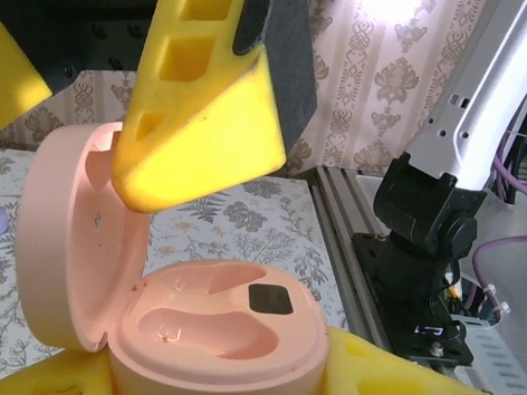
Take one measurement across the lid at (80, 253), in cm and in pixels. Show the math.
True size ≈ 3.5 cm
Endpoints: (71, 347), (93, 125)
Apparent size = sqrt((93 - 71)^2 + (347 - 125)^2) = 223 px
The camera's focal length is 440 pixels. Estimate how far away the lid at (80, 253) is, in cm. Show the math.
Distance = focal length * true size / apparent size = 440 * 3.5 / 223 = 6.9 cm
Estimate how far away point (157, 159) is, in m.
0.08
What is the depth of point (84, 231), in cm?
6.9
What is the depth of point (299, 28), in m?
0.10
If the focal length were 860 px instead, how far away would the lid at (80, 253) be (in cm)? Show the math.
Distance = focal length * true size / apparent size = 860 * 3.5 / 223 = 13.5 cm
